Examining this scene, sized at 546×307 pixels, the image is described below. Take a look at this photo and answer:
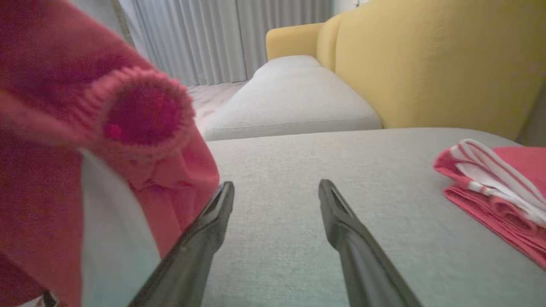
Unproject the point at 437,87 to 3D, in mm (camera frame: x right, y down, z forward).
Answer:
(377, -193, 472)

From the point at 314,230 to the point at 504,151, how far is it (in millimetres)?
239

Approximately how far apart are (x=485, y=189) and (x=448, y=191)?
0.113 feet

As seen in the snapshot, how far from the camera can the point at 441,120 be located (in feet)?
1.650

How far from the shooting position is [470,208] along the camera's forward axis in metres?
0.203

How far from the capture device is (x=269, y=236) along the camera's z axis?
0.203 m

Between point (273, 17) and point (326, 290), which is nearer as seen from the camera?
point (326, 290)

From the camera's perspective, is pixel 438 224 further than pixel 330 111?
No

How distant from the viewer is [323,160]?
0.310 metres

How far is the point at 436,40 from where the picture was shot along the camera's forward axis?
0.435m

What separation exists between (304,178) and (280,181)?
0.031 meters

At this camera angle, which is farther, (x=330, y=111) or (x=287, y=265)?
(x=330, y=111)

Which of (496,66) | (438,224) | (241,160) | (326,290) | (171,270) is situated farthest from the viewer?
(496,66)

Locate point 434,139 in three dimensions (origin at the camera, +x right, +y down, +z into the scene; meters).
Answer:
(0.277, -0.055, 0.355)

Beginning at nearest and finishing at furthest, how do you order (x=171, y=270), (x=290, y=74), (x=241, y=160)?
(x=171, y=270) → (x=241, y=160) → (x=290, y=74)

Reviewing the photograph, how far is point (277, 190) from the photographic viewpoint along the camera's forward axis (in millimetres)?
258

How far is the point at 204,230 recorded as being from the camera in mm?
79

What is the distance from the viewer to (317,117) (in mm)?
614

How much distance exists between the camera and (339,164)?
0.297m

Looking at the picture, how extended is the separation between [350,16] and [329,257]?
53.79 inches

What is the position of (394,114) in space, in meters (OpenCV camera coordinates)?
(0.339, -0.159, 0.582)

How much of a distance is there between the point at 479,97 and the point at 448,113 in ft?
0.226

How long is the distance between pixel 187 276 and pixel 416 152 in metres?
0.352
